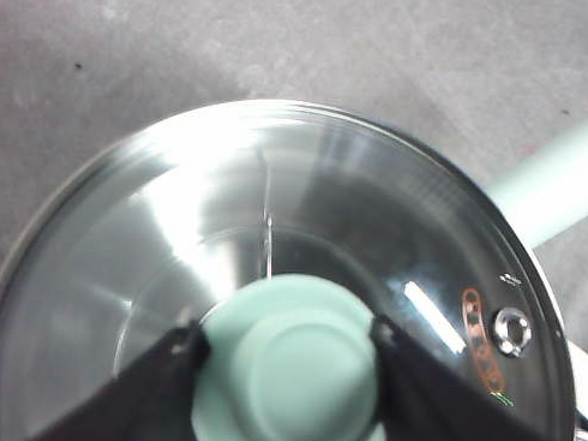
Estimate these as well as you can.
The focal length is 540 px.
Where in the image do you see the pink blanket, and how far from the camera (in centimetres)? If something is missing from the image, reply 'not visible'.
not visible

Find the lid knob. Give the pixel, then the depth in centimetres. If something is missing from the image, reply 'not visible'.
(294,370), 10.6 cm

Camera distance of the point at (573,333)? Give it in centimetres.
Maybe 31.2 cm.

